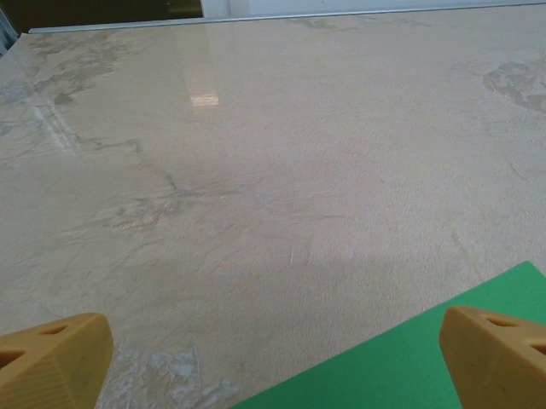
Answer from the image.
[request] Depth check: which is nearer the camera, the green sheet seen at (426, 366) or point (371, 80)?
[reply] The green sheet seen at (426, 366).
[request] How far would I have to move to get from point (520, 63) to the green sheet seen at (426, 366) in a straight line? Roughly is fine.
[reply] 11 in.
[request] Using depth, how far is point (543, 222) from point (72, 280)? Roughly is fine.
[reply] 10 in.
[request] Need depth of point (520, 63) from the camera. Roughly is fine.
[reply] 11 in.
